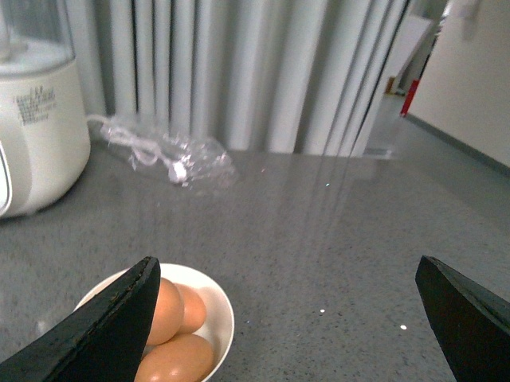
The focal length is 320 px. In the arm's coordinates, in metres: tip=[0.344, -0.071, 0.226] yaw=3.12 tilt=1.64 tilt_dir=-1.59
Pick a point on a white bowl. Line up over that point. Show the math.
White bowl: at (221, 314)
Going straight down, the gripper lands: below the image
Offset right in the image ≈ -0.020 m
Offset up in the image ≈ 0.109 m
Image right, in the arm's axes = (cos(yaw), sin(yaw)) = (cos(3.12), sin(3.12)) = (-1.000, 0.022)
Image up, in the arm's axes = (-sin(yaw), cos(yaw)) = (-0.022, -1.000)
Move = offset right · image right + offset up · image up = -0.020 · (-1.000, 0.022) + 0.109 · (-0.022, -1.000) = (0.018, -0.109) m
New position = tip + move = (0.344, -0.071) + (0.018, -0.109) = (0.362, -0.180) m
Length of the move = √(0.018² + (-0.109)²) = 0.110 m
Lined up before moving (within 0.02 m)? 0.110 ≥ 0.02, so no
